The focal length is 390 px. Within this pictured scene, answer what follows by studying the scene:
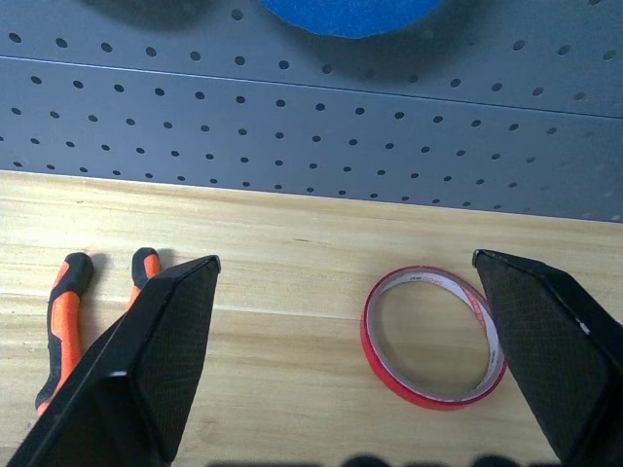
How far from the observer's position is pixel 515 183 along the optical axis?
0.28 meters

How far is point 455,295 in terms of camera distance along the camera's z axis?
0.830ft

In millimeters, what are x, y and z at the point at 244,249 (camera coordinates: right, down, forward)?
(-42, 10, 262)

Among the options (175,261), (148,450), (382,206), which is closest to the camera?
(148,450)

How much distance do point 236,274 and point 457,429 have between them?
154 millimetres

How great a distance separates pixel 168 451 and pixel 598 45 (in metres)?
0.26

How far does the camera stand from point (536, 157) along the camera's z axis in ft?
0.84

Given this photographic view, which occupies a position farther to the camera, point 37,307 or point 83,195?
point 83,195

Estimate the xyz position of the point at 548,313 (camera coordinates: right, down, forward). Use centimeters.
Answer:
(4.7, 1.5, 7.4)

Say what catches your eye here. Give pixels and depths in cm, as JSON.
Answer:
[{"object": "red tape", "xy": [433, 336], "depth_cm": 23.4}]

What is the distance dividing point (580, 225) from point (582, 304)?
285mm

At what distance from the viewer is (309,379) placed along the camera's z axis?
21.2 cm

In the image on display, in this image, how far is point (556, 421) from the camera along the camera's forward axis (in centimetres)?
7.1

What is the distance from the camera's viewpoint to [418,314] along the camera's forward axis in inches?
9.51

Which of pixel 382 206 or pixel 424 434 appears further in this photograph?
pixel 382 206

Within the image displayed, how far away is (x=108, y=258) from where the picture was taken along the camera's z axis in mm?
250

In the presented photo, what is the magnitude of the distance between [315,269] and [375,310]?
0.154 ft

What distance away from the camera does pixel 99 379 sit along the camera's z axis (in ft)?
0.19
